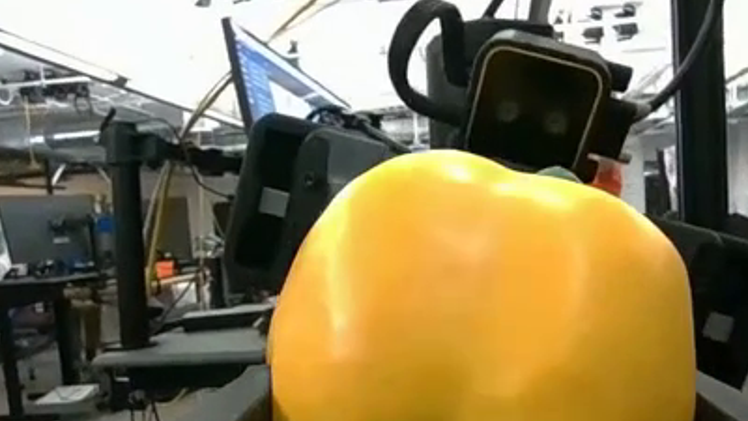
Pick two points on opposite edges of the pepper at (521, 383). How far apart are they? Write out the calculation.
Real size ≈ 6.1 cm
Edge pixels: (272, 383), (694, 383)
Size in pixels = 694 − 272 = 422 px
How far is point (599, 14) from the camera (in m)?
4.766
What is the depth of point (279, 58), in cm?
110.2
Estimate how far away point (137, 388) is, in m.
1.042
